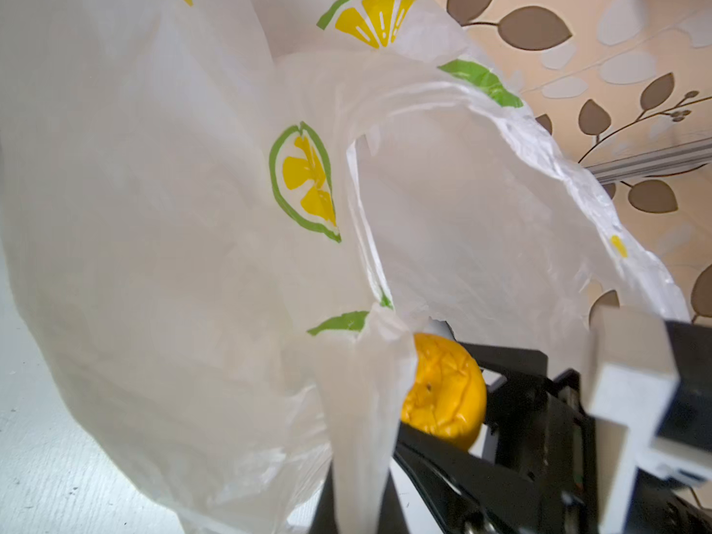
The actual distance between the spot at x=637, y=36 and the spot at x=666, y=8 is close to 0.044 meters.
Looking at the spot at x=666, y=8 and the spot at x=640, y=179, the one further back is the spot at x=640, y=179.
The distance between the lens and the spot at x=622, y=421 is 0.107 meters.
